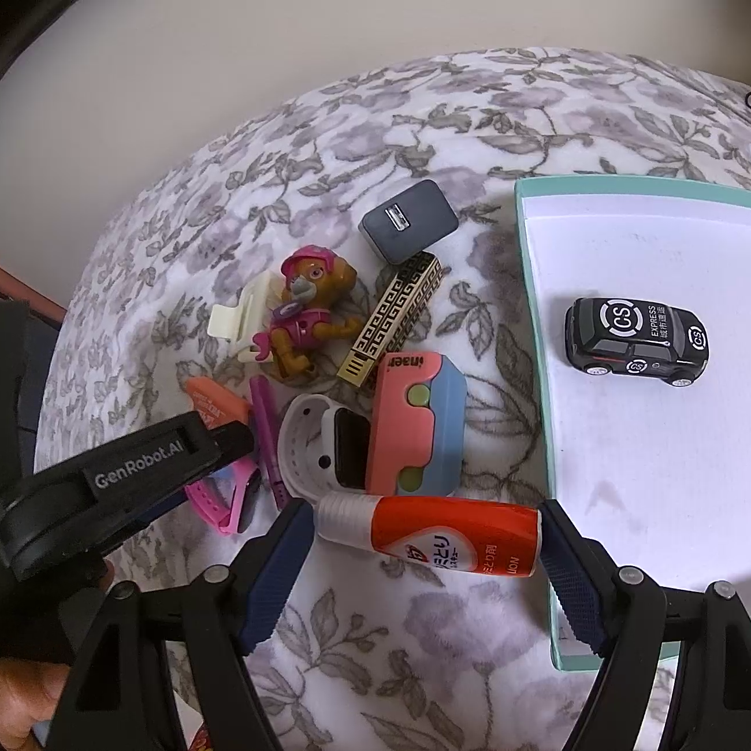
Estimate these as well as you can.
Prompt: Turned a quarter turn clockwise, would the black toy car sit above the gold comb in the picture?
Response: no

Prompt: A tight bounding box around the black charger must grow to also include the black toy car. Which side edge has to be pushed outward, the right or left one?
Response: right

